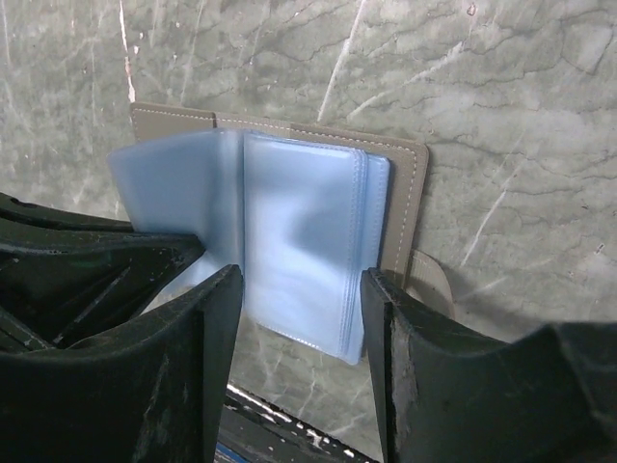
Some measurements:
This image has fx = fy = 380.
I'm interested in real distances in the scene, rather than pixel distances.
(1) how far apart the point at [408, 343] and the point at [355, 204]
Solution: 8 cm
(2) how far apart the point at [244, 399] and the point at [256, 339]
Solution: 5 cm
(3) how far apart the point at [502, 27] and the point at [592, 318]
Solution: 10 cm
(4) Which is farther away in this picture, the point at [244, 399] or the point at [502, 27]?
Solution: the point at [244, 399]
